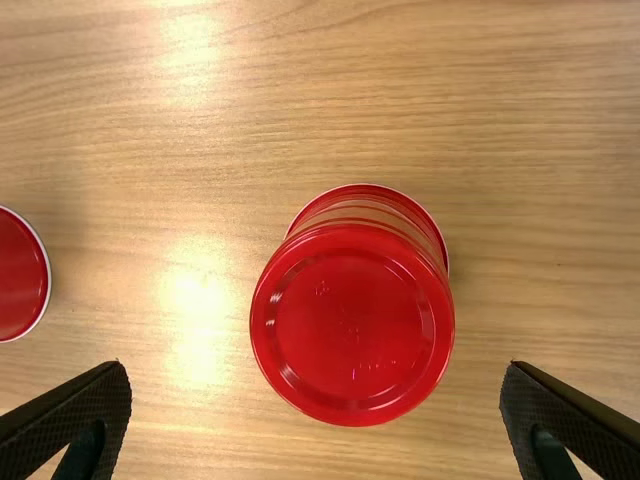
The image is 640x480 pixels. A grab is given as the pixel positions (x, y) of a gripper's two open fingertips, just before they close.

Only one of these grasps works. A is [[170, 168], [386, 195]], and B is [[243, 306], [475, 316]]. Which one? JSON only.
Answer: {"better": "B", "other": "slips"}

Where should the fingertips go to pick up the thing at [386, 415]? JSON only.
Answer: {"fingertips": [[248, 276], [469, 329]]}

